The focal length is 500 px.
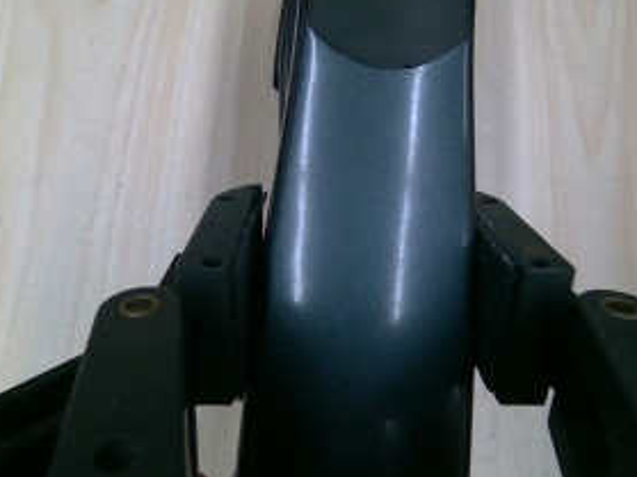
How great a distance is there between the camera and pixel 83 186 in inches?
6.34

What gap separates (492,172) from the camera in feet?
0.545

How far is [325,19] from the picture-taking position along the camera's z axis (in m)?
0.096

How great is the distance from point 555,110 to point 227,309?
14.6 centimetres

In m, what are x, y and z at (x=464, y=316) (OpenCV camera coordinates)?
(0.027, 0.014, 0.090)

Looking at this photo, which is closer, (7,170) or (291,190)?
(291,190)

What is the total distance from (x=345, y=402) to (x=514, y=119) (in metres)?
0.127

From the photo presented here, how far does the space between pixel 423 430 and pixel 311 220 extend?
42 mm

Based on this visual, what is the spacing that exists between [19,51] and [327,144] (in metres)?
0.140

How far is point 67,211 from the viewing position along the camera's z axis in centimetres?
15.9

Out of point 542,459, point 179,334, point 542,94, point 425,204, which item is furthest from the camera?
point 542,94

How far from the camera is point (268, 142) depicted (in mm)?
166

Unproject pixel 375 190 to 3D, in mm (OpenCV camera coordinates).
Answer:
(10, -9, 90)

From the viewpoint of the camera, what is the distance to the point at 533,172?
0.166 meters

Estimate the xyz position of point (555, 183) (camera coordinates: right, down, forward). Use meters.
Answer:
(0.080, -0.019, 0.166)

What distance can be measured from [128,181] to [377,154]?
4.00 inches

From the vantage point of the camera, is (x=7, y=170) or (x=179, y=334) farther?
(x=7, y=170)

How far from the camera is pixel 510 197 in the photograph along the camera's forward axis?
0.164 metres

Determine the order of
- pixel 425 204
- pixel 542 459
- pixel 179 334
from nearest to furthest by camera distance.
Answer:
1. pixel 179 334
2. pixel 425 204
3. pixel 542 459

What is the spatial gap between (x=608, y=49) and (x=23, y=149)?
0.682 feet

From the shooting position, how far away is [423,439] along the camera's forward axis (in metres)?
0.086

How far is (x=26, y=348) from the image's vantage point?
0.150 meters

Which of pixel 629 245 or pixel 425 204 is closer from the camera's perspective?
pixel 425 204
